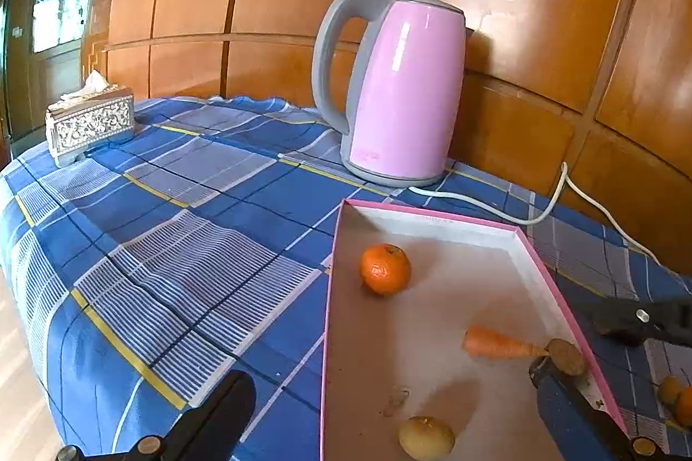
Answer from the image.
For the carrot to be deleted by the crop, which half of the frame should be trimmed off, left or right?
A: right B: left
A: right
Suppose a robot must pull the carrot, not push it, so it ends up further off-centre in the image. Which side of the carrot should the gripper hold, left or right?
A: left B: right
B: right
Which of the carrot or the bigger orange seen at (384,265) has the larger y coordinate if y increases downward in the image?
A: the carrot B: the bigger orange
A: the carrot
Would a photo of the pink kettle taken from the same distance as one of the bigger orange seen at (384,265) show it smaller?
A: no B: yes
A: no
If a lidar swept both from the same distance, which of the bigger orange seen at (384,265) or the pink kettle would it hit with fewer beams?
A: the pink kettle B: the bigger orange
B: the bigger orange
